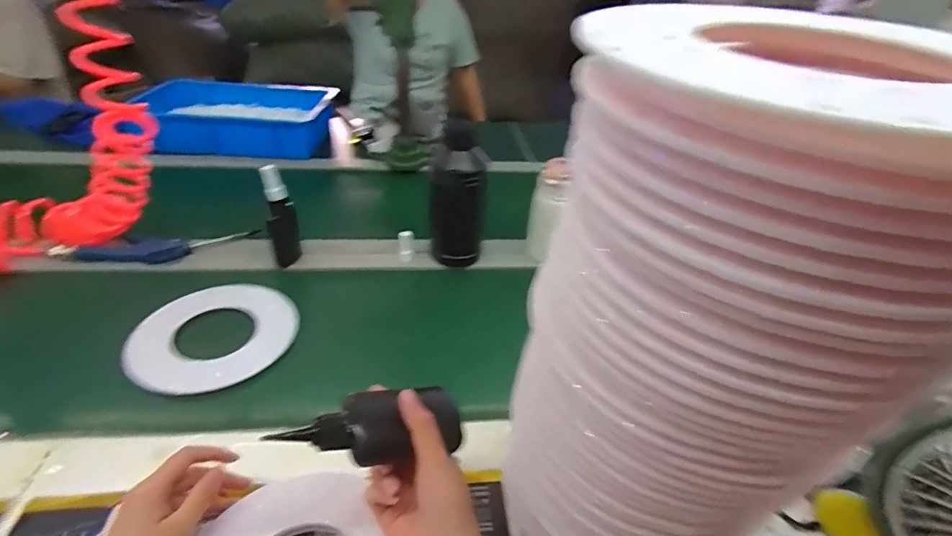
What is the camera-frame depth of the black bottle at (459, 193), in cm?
76.4
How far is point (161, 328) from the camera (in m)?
0.625
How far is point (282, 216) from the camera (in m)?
0.717
